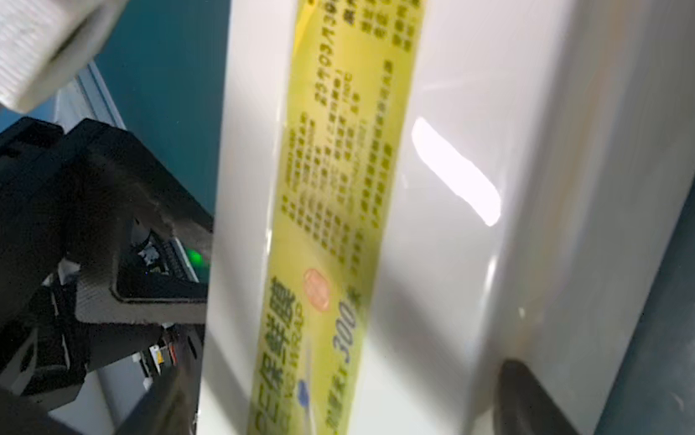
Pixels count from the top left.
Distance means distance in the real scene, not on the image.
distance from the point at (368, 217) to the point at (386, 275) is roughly 1.0 cm
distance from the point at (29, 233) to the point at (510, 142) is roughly 14.1 cm
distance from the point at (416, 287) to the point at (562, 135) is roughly 3.6 cm
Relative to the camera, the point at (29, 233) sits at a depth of 16.2 cm.
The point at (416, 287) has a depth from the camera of 10.1 cm.
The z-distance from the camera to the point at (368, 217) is 10.4 cm.
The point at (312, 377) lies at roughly 12.8 cm from the camera.
